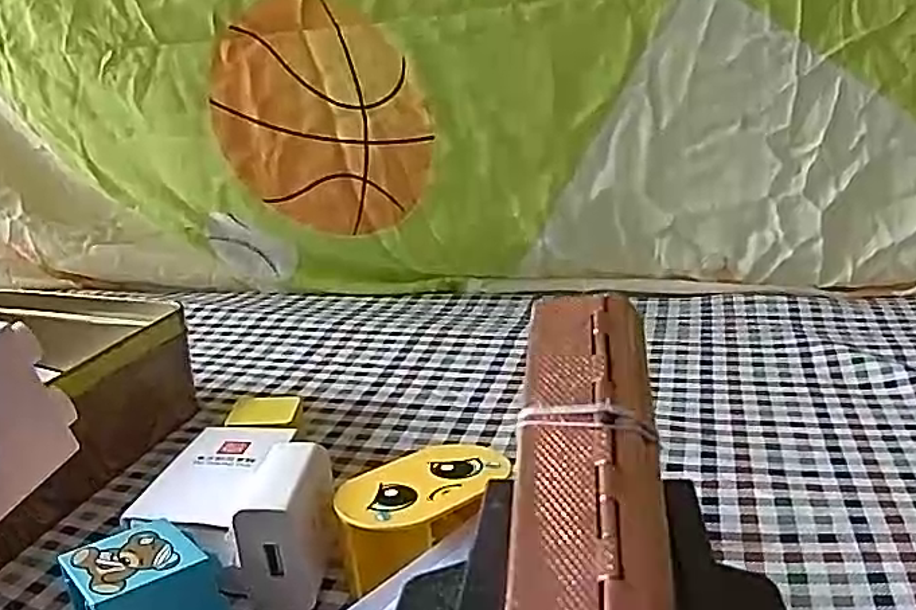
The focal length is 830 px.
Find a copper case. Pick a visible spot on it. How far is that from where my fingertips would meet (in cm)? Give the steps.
Where the fingertips would meet: at (588, 518), depth ≈ 12.9 cm
Copper case: at (589, 587), depth ≈ 8.5 cm
Forward = object depth - fingertip depth = 8.5 - 12.9 = -4.4 cm
Right of the fingertips ≈ 0.0 cm
Down from the fingertips ≈ -0.5 cm
Total distance = √(forward² + right² + down²) = √((-4.4)² + 0.0² + (-0.5)²) = 4.4 cm
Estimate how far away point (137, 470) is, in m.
0.305
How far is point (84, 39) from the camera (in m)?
0.480
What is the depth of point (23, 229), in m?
0.538
